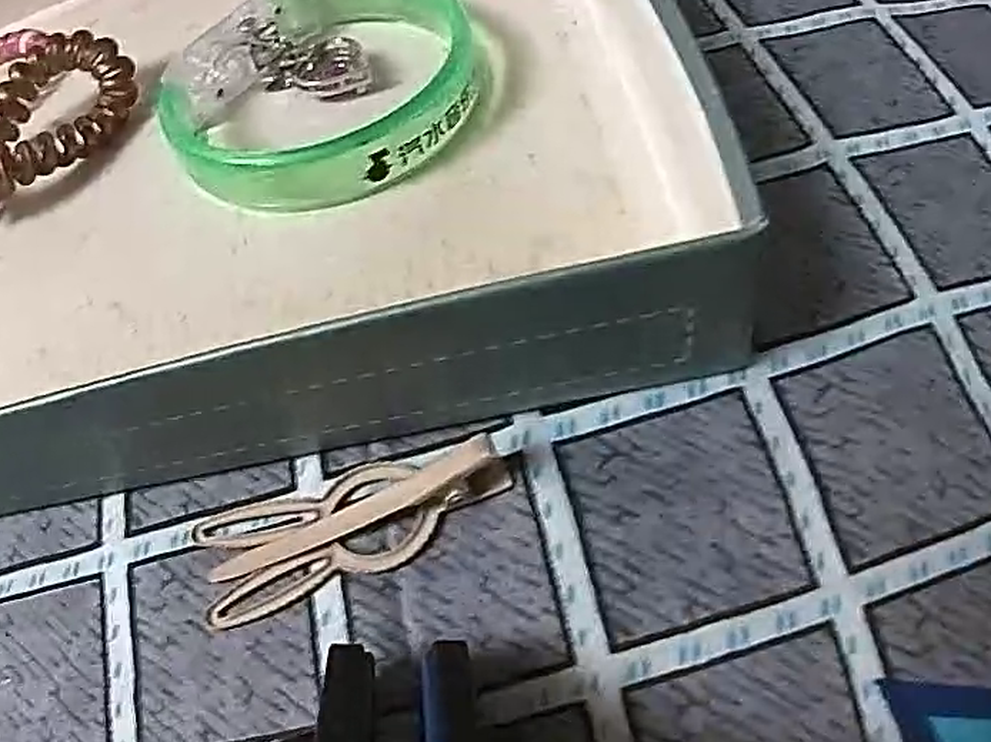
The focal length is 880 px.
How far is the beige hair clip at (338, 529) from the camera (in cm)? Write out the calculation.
Real span ≈ 5.4 cm
Edge pixels: (209, 576), (509, 469)
Apparent span = √((509 − 209)² + (576 − 469)²) = 319 px
Depth = focal length × real span ÷ apparent span = 880 × 5.4 ÷ 319 = 14.9 cm
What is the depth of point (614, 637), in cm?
12.6
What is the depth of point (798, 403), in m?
0.135
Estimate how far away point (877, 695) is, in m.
0.111
